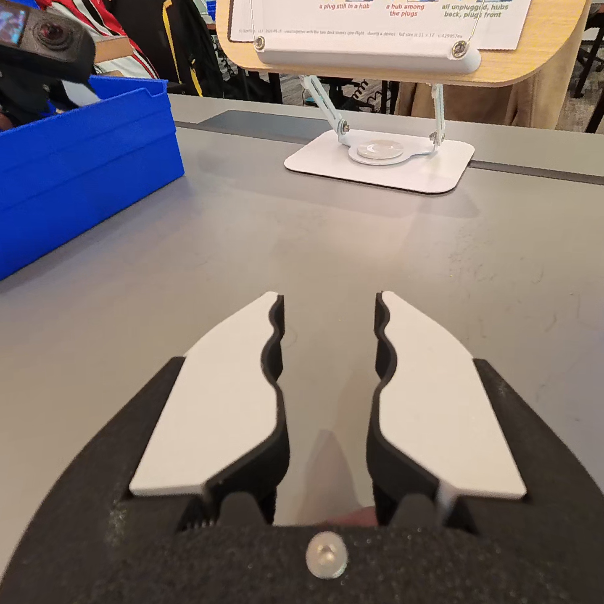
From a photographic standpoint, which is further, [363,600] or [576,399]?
[576,399]

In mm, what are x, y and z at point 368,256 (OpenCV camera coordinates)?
(62, -40, 304)

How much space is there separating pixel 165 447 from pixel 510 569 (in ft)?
0.207

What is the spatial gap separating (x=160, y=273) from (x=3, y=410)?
0.142m

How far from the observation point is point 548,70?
3.585ft

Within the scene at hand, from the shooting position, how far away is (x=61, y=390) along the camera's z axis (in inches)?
9.03

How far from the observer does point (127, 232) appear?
0.375 m

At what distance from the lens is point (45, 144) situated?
0.325 meters

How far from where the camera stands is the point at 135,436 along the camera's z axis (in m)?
0.072

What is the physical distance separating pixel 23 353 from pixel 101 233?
0.161m

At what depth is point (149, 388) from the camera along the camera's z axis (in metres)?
0.085

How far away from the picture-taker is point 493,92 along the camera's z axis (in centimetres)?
132.8

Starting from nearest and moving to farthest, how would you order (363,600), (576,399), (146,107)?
(363,600) → (576,399) → (146,107)

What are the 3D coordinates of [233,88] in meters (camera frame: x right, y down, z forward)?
(-0.499, -1.611, 2.741)

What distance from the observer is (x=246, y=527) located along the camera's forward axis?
51 mm

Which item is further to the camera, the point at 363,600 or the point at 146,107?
the point at 146,107

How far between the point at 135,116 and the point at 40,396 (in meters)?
0.304

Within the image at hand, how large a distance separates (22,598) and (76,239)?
0.389 meters

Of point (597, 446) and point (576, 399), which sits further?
point (576, 399)

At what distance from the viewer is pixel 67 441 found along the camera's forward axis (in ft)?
0.658

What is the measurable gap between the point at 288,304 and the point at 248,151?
1.135ft

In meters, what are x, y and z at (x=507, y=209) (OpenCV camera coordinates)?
(0.215, -0.094, 0.339)

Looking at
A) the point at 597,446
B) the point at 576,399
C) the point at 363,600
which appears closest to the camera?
the point at 363,600
